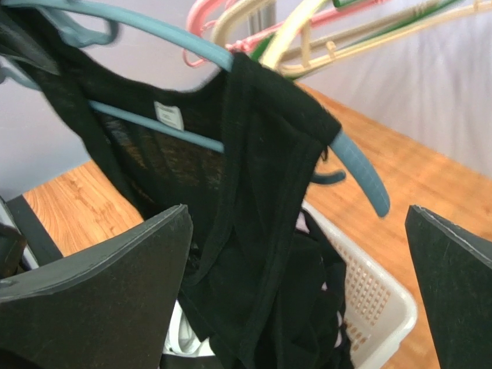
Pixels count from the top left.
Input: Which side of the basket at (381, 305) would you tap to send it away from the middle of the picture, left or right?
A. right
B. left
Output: B
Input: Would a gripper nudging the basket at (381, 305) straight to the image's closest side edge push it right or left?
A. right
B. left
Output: A
